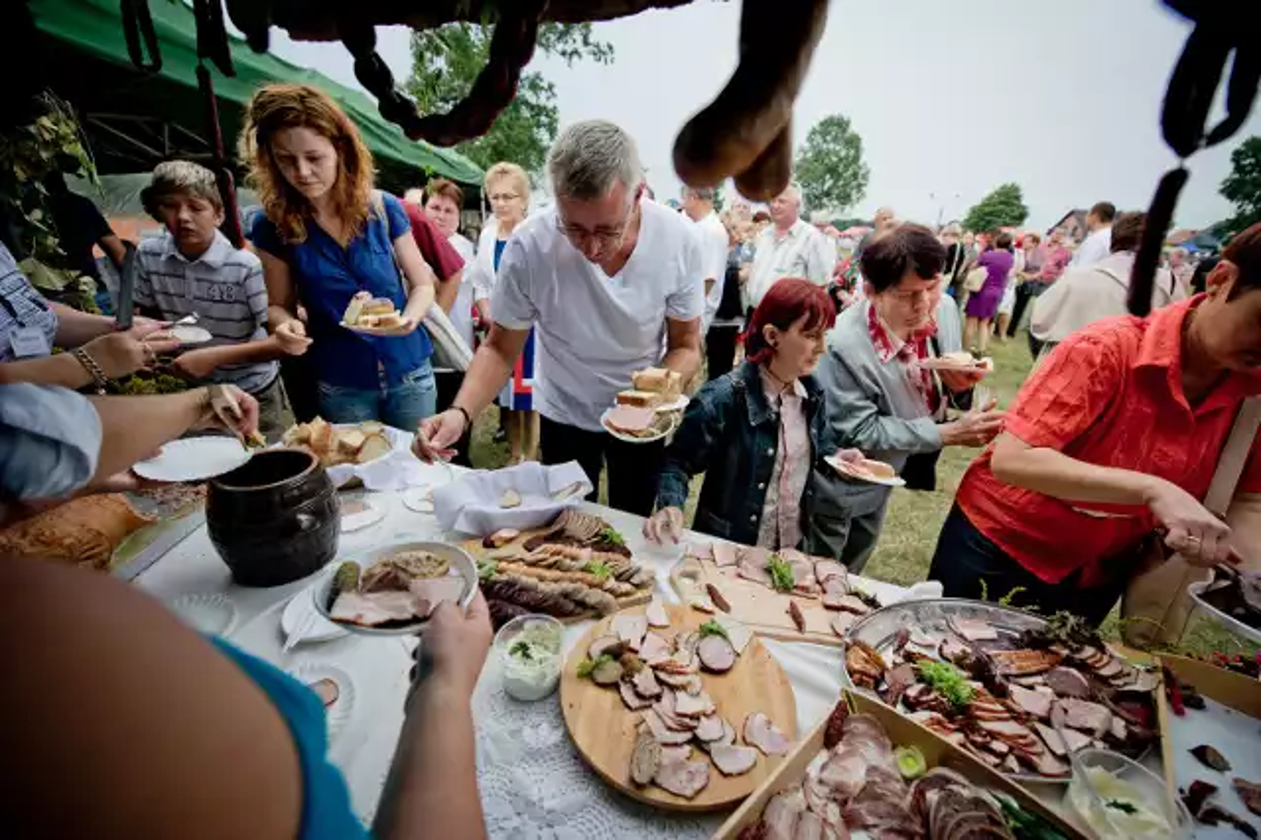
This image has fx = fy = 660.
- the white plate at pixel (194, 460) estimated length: 186 millimeters.
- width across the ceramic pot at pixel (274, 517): 218 millimeters.
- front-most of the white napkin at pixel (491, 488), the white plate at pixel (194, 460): The white plate.
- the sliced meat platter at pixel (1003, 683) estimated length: 470 millimeters.
